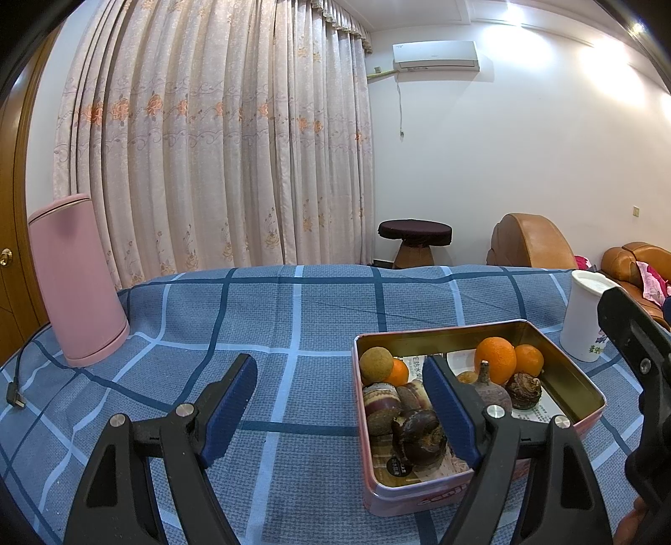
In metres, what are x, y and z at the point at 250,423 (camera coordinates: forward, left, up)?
(0.186, 0.073, -0.113)

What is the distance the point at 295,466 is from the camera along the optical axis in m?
0.151

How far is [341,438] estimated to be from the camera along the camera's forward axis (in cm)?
17.7

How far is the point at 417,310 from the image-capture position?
31.7 centimetres

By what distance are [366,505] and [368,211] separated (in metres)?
2.460

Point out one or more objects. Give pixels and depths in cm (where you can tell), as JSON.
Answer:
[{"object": "pink cylindrical appliance", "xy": [76, 281]}, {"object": "white lidded mug", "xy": [587, 319]}, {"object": "tan round fruit", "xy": [376, 364], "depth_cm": 19.4}, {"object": "pink tin box", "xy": [587, 388]}]

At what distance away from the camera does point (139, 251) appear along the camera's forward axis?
0.791 metres

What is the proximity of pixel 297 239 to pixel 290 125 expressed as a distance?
0.743m

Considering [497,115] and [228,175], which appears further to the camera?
[497,115]

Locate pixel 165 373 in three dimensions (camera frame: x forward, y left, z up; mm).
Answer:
(236, 198, -97)

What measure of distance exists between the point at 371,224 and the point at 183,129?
196.4 cm

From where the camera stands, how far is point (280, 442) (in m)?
0.170

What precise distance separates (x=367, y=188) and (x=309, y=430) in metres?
2.374

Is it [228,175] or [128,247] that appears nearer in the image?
[128,247]

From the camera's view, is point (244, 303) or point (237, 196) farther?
point (237, 196)

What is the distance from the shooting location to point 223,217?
1.112m

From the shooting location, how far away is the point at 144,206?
765 millimetres

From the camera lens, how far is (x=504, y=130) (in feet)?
5.350
